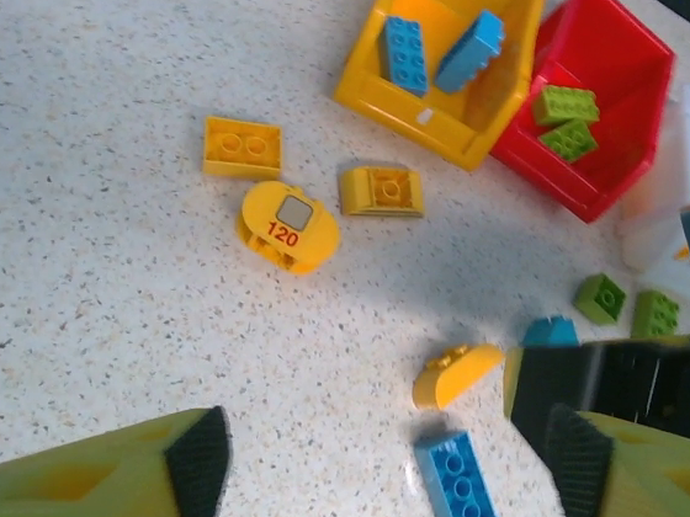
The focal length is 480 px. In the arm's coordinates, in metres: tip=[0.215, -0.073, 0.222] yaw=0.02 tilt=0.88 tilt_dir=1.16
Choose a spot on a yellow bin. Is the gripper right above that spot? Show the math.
Yellow bin: pixel (359, 81)
Where the gripper would land: (227, 415)
Offset right in the picture ≈ 0.060 m
Offset up in the picture ≈ 0.219 m
Picture right, in the arm's axes = (cos(yaw), sin(yaw)) = (cos(0.02), sin(0.02)) = (1.000, 0.020)
Picture up, in the arm's axes = (-sin(yaw), cos(yaw)) = (-0.020, 1.000)
Move = offset right * picture right + offset up * picture up = 0.060 * (1.000, 0.020) + 0.219 * (-0.020, 1.000) = (0.056, 0.220) m
Target = tip + move = (0.215, -0.073) + (0.056, 0.220) = (0.271, 0.147) m
Length of the move = sqrt(0.056^2 + 0.220^2) = 0.227 m
Lined up (within 0.02 m)? 0.227 >= 0.02, so no
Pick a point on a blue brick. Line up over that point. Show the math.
Blue brick: pixel (457, 488)
Where the gripper would land: (227, 415)
Offset right in the picture ≈ 0.146 m
Offset up in the picture ≈ -0.045 m
Picture right, in the arm's axes = (cos(yaw), sin(yaw)) = (cos(0.02), sin(0.02)) = (1.000, 0.020)
Picture up, in the arm's axes = (-sin(yaw), cos(yaw)) = (-0.020, 1.000)
Move = offset right * picture right + offset up * picture up = 0.146 * (1.000, 0.020) + (-0.045) * (-0.020, 1.000) = (0.147, -0.042) m
Target = tip + move = (0.215, -0.073) + (0.147, -0.042) = (0.362, -0.115) m
Length of the move = sqrt(0.147^2 + (-0.042)^2) = 0.153 m
Lined up already (within 0.02 m)? 0.153 >= 0.02, so no
